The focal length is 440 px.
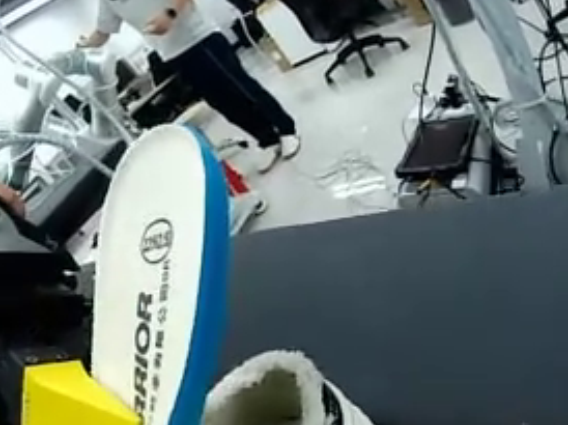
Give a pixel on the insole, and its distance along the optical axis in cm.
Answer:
(160, 301), 10.2 cm

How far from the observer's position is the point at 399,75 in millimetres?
2615

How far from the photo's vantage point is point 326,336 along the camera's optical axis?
21.8 centimetres

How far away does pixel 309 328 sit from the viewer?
0.229m

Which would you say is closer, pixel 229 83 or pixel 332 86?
pixel 229 83

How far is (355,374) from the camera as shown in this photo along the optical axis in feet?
0.622

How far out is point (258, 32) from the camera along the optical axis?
474.5 centimetres

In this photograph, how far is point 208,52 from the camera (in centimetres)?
216.7

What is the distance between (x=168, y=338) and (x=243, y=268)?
21.8 centimetres

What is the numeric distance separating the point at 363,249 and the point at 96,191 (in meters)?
1.183

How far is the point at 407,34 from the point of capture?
3.151 m

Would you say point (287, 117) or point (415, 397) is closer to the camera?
point (415, 397)

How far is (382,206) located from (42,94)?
1.275 meters

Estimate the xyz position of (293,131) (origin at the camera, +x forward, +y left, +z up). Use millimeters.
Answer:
(2610, -70, 483)

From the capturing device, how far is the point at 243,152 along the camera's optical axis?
2.917 metres

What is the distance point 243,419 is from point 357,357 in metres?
0.072

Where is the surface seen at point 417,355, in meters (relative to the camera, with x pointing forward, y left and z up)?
(0.180, -0.061, -0.058)

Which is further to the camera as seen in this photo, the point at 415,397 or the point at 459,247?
the point at 459,247
